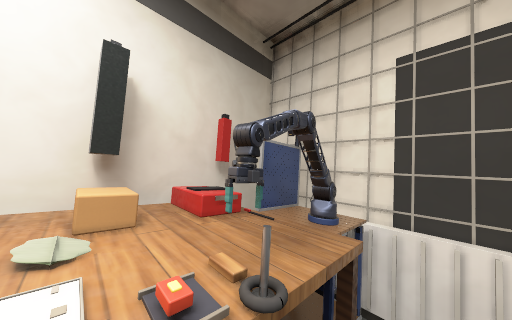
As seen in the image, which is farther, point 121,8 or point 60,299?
point 121,8

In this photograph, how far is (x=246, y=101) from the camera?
2.291 metres

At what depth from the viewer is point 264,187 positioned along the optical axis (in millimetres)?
1481

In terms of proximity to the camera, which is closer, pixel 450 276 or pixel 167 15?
pixel 450 276

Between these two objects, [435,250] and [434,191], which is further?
[434,191]

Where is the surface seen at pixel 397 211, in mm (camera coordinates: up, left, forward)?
(-408, -1121, 1464)

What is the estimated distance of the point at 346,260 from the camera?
740 mm

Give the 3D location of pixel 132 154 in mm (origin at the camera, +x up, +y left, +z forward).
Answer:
(43, 977, 1460)

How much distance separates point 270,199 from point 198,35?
1.744 meters

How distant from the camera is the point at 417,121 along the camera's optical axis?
142.7 cm

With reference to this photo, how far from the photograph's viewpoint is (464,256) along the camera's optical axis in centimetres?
111.9

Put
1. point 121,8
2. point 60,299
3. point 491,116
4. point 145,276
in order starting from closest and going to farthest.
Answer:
1. point 60,299
2. point 145,276
3. point 491,116
4. point 121,8

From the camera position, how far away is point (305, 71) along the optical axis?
2.218 meters

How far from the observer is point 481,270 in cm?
106.9

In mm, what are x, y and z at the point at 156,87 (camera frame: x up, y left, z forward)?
(620, 851, 1580)

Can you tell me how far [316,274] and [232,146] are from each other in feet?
5.631

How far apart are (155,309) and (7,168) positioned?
139.8 cm

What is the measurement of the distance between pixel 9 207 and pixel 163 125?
3.282 feet

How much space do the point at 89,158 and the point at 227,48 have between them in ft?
5.588

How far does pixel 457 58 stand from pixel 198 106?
6.813 ft

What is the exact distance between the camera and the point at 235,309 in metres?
0.403

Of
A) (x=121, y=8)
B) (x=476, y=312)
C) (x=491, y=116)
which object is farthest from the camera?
(x=121, y=8)

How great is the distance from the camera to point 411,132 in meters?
1.447
